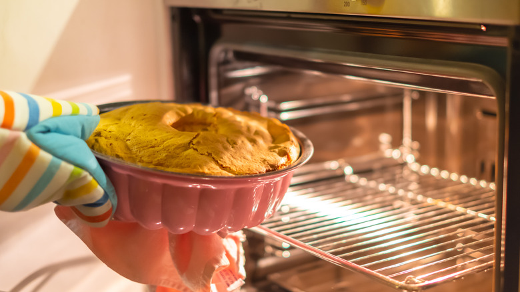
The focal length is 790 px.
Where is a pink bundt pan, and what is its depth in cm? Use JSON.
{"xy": [198, 195], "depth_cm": 86.2}
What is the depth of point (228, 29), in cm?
120.6
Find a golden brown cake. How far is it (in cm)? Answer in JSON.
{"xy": [195, 140], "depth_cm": 90.3}
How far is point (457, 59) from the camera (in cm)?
89.4
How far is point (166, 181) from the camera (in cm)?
85.4
